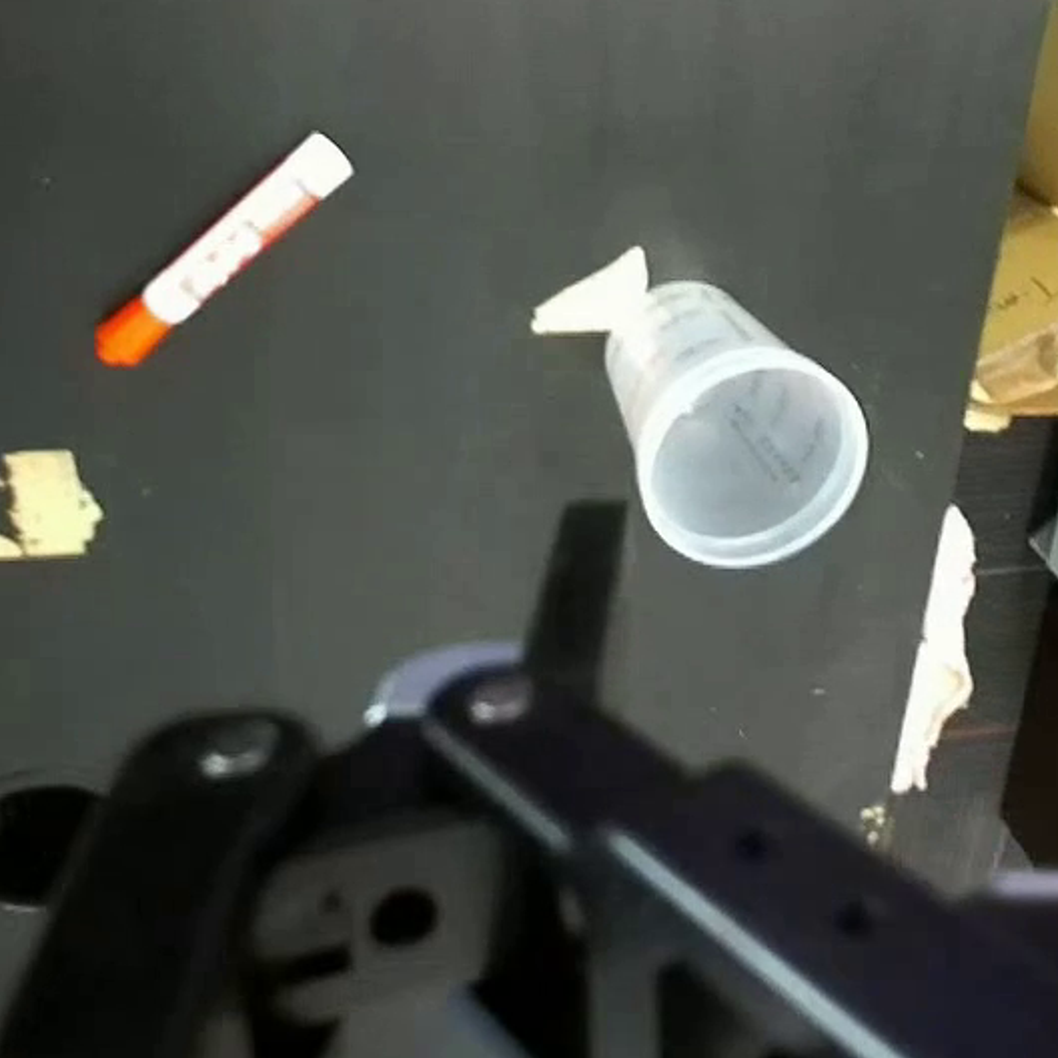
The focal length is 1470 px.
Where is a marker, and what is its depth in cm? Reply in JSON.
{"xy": [311, 169], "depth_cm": 58.3}
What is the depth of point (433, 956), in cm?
11.6
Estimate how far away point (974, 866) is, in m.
1.918
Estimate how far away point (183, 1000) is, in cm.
8.4
